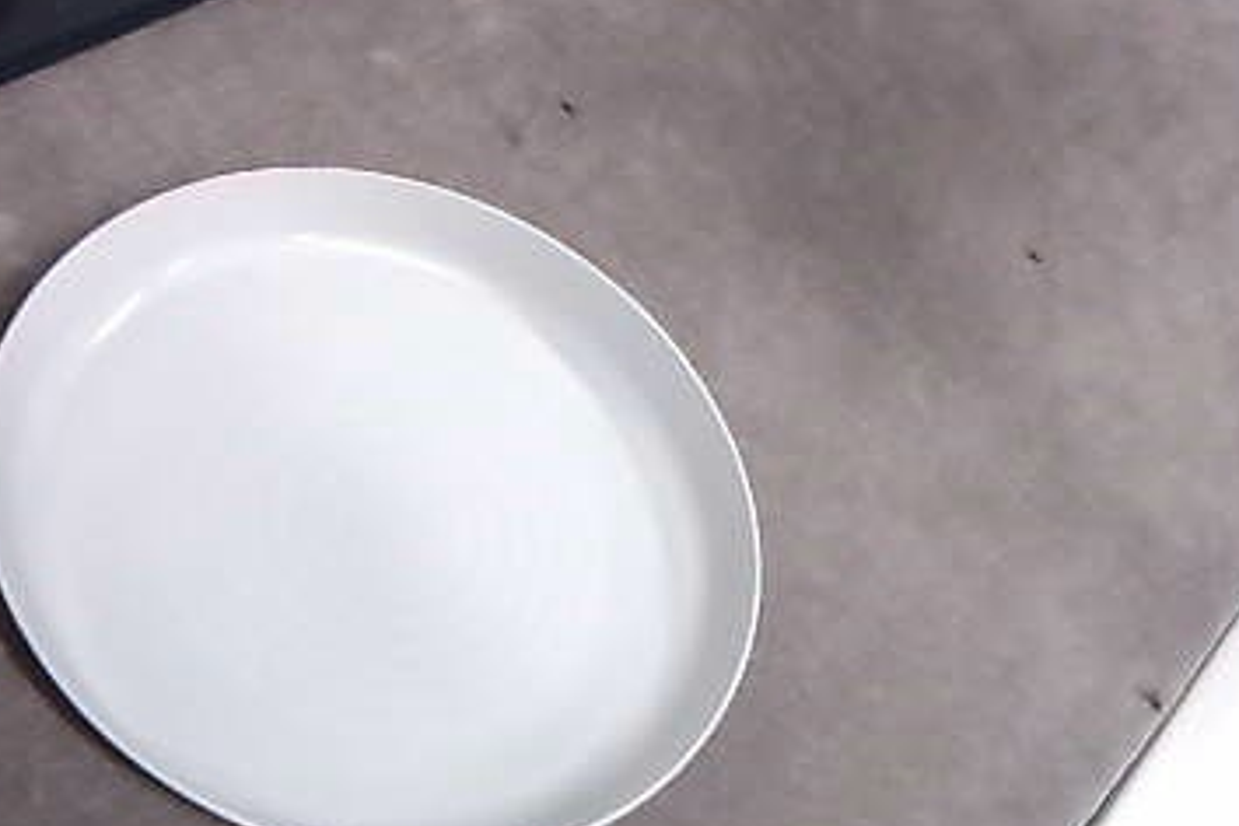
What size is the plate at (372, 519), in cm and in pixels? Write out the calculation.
Physical span ≈ 18.7 cm
Opposite edges: (9, 337), (729, 697)
Apparent span = √((729 - 9)² + (697 - 337)²) = 805 px
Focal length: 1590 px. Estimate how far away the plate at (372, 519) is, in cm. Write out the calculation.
Distance from the camera = focal length × physical span / apparent span = 1590 × 18.7 / 805 = 36.9 cm
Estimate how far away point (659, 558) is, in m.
0.421
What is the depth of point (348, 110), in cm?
44.4
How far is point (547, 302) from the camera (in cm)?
43.2
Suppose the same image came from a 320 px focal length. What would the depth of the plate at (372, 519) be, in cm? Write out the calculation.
Distance from the camera = focal length × physical span / apparent span = 320 × 18.7 / 805 = 7.4 cm
